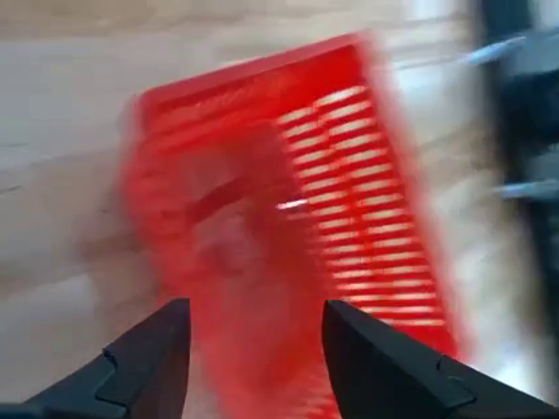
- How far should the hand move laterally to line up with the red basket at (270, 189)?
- right: 1.2cm
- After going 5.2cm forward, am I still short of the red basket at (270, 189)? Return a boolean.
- true
